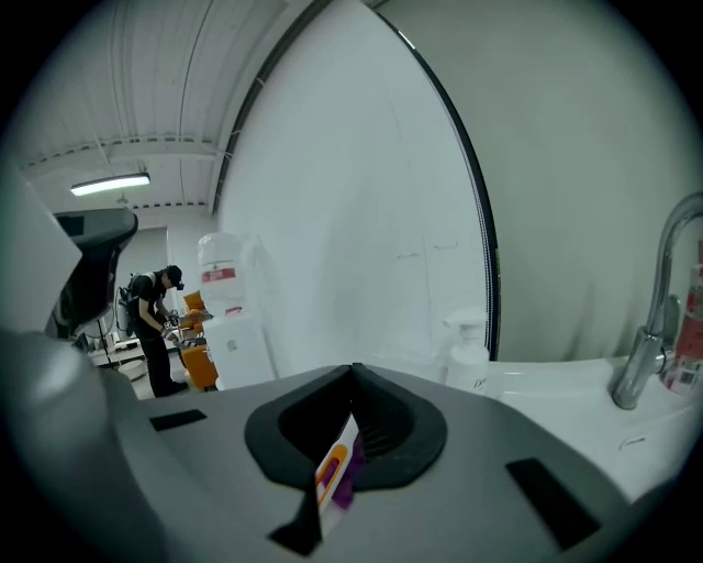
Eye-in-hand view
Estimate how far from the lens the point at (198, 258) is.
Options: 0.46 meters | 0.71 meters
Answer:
0.71 meters
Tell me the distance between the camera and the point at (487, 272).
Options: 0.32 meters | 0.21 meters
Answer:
0.21 meters
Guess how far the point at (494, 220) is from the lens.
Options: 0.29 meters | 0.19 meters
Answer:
0.19 meters
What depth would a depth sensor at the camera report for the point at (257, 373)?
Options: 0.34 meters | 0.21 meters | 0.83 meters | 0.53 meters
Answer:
0.83 meters
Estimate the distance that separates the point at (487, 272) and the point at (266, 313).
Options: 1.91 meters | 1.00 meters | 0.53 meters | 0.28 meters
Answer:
1.00 meters
